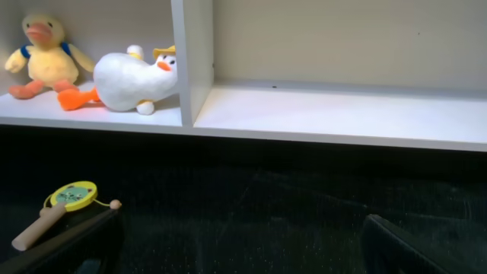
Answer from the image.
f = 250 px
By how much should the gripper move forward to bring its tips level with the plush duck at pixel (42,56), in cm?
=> Roughly 31.4 cm
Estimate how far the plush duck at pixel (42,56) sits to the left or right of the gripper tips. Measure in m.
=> Left: 0.312 m
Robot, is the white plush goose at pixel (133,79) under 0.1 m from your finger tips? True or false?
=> False
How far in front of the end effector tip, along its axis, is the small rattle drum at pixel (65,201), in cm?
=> Roughly 14.8 cm
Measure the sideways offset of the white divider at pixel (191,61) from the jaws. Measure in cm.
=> Left: 6.4 cm
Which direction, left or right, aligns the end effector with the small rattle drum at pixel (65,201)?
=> Left
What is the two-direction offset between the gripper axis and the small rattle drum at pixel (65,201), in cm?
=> Left: 21.5 cm, down: 13.2 cm
